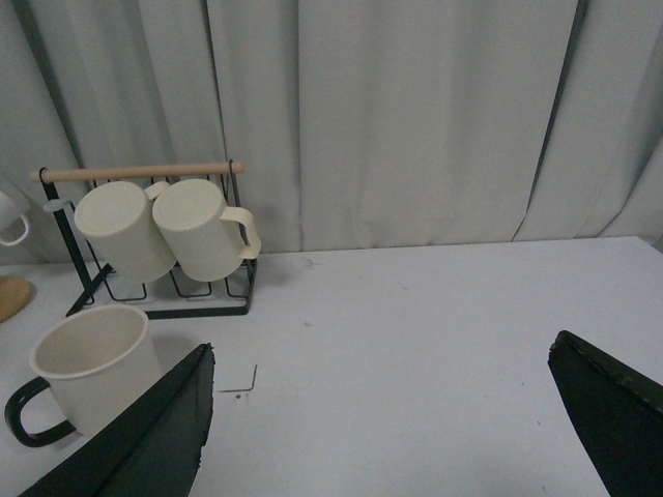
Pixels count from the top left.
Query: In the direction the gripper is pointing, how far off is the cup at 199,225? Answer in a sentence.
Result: Only counting the approach direction, the cup at 199,225 is forward of the fingertip plane by 300 millimeters.
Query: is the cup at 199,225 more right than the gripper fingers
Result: No
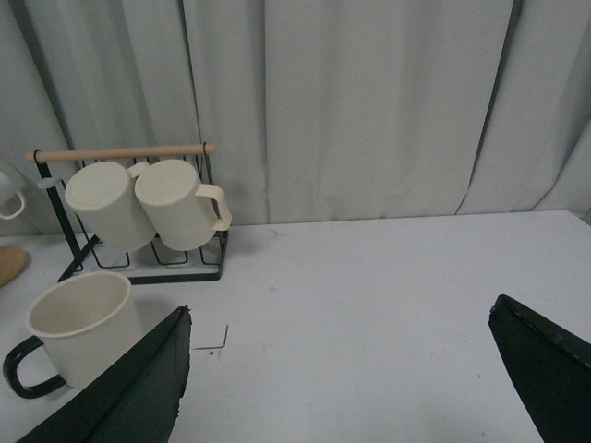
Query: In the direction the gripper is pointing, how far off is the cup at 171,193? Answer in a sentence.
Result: Only counting the approach direction, the cup at 171,193 is forward of the fingertip plane by 308 millimeters.
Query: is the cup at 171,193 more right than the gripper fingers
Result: No
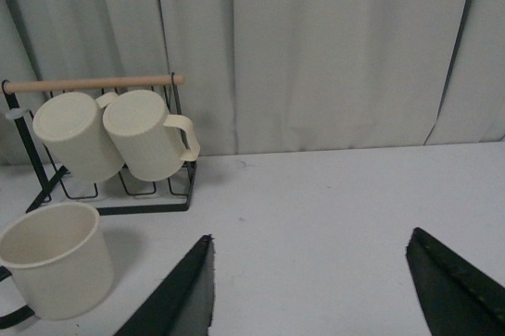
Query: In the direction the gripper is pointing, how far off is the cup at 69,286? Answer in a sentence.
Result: Only counting the approach direction, the cup at 69,286 is forward of the fingertip plane by 162 millimeters.
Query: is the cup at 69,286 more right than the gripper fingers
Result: No
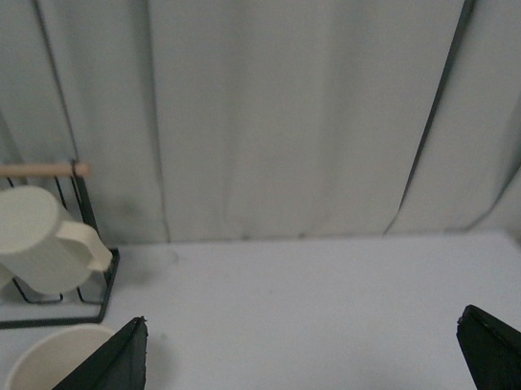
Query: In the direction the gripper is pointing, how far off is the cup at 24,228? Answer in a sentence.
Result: Only counting the approach direction, the cup at 24,228 is forward of the fingertip plane by 222 millimeters.
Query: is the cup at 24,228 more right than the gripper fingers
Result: No
